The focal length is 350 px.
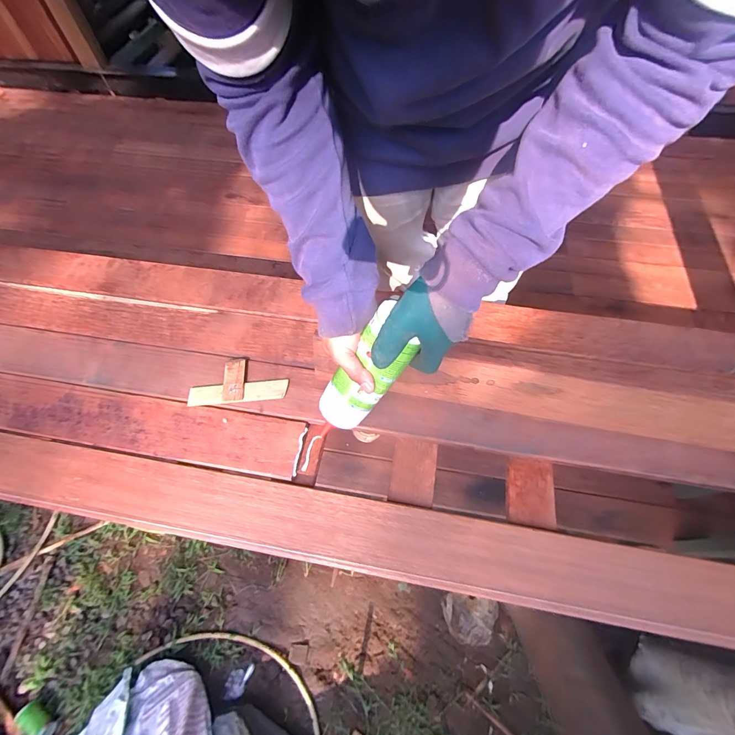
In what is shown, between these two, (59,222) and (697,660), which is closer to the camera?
(697,660)

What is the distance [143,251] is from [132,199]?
0.979 feet

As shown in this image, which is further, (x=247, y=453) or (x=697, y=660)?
(x=697, y=660)

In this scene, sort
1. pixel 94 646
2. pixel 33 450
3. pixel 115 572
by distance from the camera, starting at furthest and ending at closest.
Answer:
1. pixel 115 572
2. pixel 94 646
3. pixel 33 450

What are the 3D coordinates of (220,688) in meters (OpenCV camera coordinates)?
(-0.482, 1.056, 1.158)

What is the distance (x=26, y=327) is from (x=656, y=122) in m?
0.889

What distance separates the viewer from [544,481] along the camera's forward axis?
50.8cm

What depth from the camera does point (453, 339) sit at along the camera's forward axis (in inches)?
14.87

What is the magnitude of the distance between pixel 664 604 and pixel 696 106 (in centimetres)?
52.7

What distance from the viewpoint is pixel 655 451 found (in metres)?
0.498

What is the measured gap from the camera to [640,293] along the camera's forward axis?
1.104 m

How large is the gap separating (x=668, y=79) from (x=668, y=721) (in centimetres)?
137.7

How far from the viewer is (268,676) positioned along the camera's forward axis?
1.184 m

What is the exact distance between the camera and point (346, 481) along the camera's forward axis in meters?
0.880

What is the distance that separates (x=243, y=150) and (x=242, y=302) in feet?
1.073

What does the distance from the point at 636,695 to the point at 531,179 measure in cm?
135.7

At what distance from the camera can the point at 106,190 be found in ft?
4.465

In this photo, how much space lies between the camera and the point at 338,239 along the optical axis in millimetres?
381

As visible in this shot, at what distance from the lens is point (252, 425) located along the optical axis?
1.762 ft

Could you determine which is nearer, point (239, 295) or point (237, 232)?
point (239, 295)

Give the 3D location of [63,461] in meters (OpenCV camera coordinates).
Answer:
(-0.438, 0.136, 0.508)

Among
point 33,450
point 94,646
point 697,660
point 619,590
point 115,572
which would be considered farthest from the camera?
point 115,572

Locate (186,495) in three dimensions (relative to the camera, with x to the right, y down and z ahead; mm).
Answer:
(-250, 178, 487)
